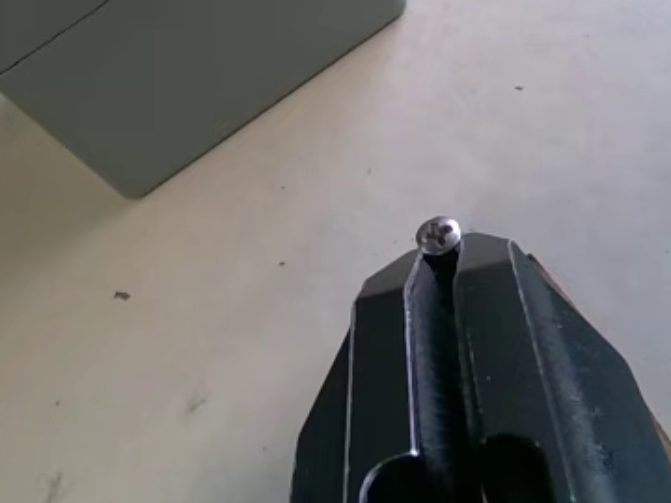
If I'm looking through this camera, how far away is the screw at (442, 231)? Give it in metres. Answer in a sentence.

The depth is 0.105 metres.

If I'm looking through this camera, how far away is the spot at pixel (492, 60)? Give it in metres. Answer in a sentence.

The depth is 0.142 metres.

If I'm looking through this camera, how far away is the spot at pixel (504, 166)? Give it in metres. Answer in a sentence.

The depth is 0.129 metres.

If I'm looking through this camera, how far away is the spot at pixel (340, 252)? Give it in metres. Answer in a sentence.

The depth is 0.135 metres.

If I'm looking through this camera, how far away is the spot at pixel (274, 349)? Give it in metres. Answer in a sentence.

The depth is 0.131 metres.

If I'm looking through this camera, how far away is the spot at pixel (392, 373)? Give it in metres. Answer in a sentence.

The depth is 0.073 metres.

